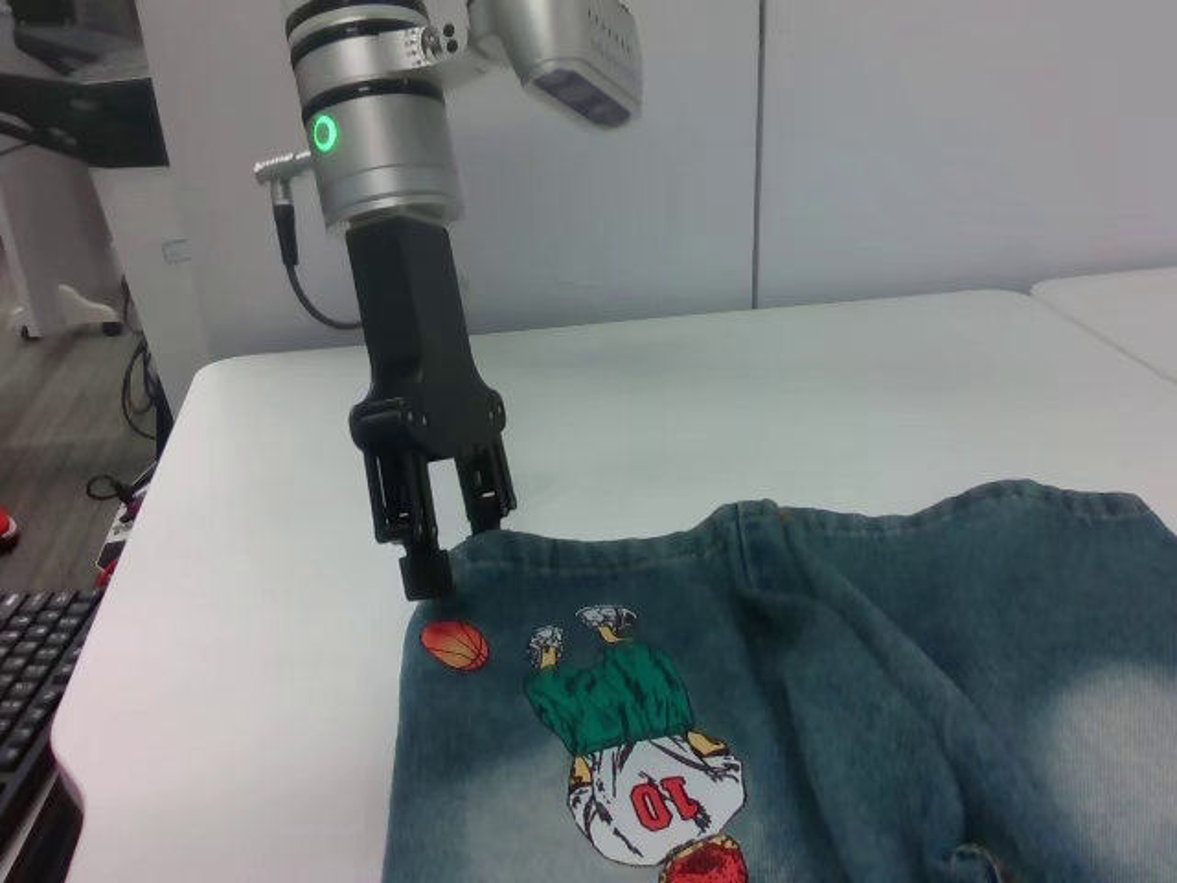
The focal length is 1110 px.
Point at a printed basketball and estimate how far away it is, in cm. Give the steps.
Pixel: (457, 646)
Edge pixels: (422, 645), (488, 645)
Span in pixels = 488 - 422 = 66 px
True span ~ 2.5 cm
Distance from the camera = focal length * true span / span in pixels = 1110 * 2.5 / 66 = 42.0 cm
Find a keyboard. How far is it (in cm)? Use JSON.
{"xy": [37, 663], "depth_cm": 69.8}
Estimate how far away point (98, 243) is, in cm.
233.9
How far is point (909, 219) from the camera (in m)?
0.788
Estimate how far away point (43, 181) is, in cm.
222.4
